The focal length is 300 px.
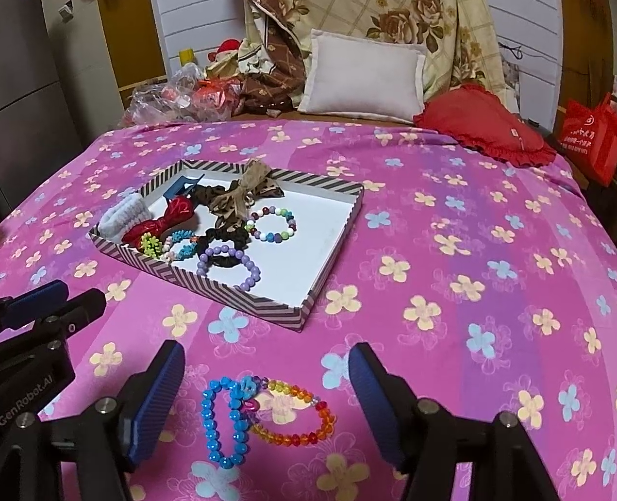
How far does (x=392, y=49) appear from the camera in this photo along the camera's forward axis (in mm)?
861

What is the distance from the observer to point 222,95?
35.52 inches

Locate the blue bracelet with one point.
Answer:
(224,422)

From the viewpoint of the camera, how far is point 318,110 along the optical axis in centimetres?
90.2

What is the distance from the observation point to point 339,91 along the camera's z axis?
2.852ft

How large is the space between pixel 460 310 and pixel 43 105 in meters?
1.703

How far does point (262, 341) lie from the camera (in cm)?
26.2

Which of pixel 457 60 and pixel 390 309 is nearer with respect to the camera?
pixel 390 309

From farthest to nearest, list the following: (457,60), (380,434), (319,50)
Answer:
(319,50) > (457,60) > (380,434)

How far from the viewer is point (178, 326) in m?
0.272

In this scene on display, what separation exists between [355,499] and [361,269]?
0.233 m

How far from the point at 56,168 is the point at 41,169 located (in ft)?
0.309

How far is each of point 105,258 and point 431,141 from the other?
0.685 m

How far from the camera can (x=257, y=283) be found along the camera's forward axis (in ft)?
1.030

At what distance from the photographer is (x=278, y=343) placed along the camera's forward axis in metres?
0.260

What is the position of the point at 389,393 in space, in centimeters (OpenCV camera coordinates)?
(2.7, 4.4, 8.3)

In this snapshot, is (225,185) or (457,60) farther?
(457,60)

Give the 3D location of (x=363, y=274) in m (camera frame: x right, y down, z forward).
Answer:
(0.061, 0.025, 0.325)
